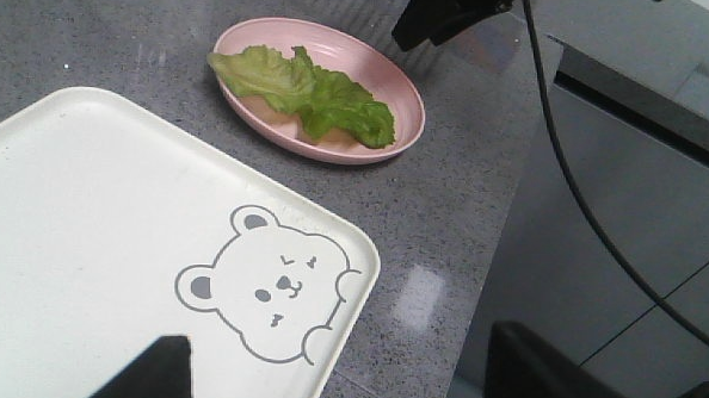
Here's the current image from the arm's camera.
The lateral correction needed for the tray at [119, 235] is to the left.
Along where the gripper points, the separation between its tips and the tray at [119, 235] is 9.7 in.
